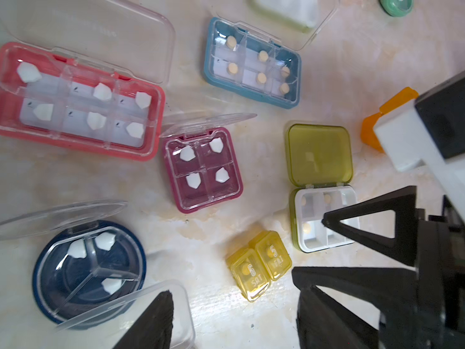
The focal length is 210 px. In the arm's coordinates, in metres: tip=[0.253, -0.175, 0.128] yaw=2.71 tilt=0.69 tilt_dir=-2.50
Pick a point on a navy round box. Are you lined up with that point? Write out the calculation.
Navy round box: pixel (88, 271)
Where the gripper would land if it went straight down: (186, 257)
Error right in the image ≈ -0.076 m
Error up in the image ≈ -0.002 m
Image right, in the arm's axes = (cos(yaw), sin(yaw)) = (cos(2.71), sin(2.71)) = (-0.908, 0.418)
Image up, in the arm's axes = (-sin(yaw), cos(yaw)) = (-0.418, -0.908)
Move = error right × image right + error up × image up = -0.076 × (-0.908, 0.418) + (-0.002) × (-0.418, -0.908) = (0.070, -0.030) m
New position = tip + move = (0.253, -0.175) + (0.070, -0.030) = (0.323, -0.205) m
Length of the move = √(0.070² + (-0.030)²) = 0.076 m
Lined up (within 0.02 m)? 0.076 ≥ 0.02, so no
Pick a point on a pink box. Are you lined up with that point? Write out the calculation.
Pink box: pixel (71, 101)
Where the gripper would land if it went straight down: (186, 257)
Error right in the image ≈ -0.096 m
Error up in the image ≈ 0.123 m
Image right, in the arm's axes = (cos(yaw), sin(yaw)) = (cos(2.71), sin(2.71)) = (-0.908, 0.418)
Image up, in the arm's axes = (-sin(yaw), cos(yaw)) = (-0.418, -0.908)
Move = error right × image right + error up × image up = -0.096 × (-0.908, 0.418) + 0.123 × (-0.418, -0.908) = (0.036, -0.152) m
New position = tip + move = (0.253, -0.175) + (0.036, -0.152) = (0.289, -0.327) m
Length of the move = √(0.036² + (-0.152)²) = 0.156 m
Lined up (within 0.02 m)? 0.156 ≥ 0.02, so no
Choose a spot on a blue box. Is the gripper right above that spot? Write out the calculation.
Blue box: pixel (252, 63)
Where the gripper would land if it went straight down: (186, 257)
Error right in the image ≈ 0.067 m
Error up in the image ≈ 0.196 m
Image right, in the arm's axes = (cos(yaw), sin(yaw)) = (cos(2.71), sin(2.71)) = (-0.908, 0.418)
Image up, in the arm's axes = (-sin(yaw), cos(yaw)) = (-0.418, -0.908)
Move = error right × image right + error up × image up = 0.067 × (-0.908, 0.418) + 0.196 × (-0.418, -0.908) = (-0.143, -0.150) m
New position = tip + move = (0.253, -0.175) + (-0.143, -0.150) = (0.110, -0.325) m
Length of the move = √((-0.143)² + (-0.150)²) = 0.207 m
Lined up (within 0.02 m)? 0.207 ≥ 0.02, so no
